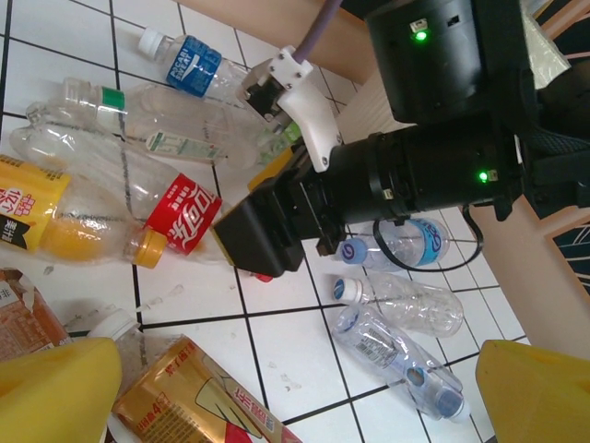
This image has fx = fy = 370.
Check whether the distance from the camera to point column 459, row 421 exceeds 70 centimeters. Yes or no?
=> No.
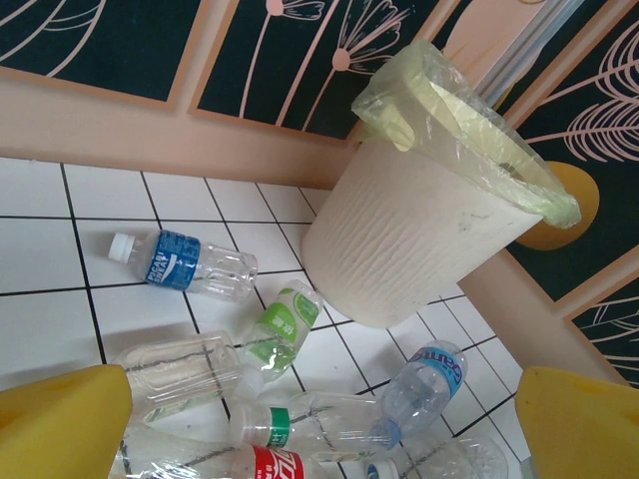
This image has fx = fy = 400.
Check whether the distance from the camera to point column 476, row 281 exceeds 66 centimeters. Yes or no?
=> Yes.
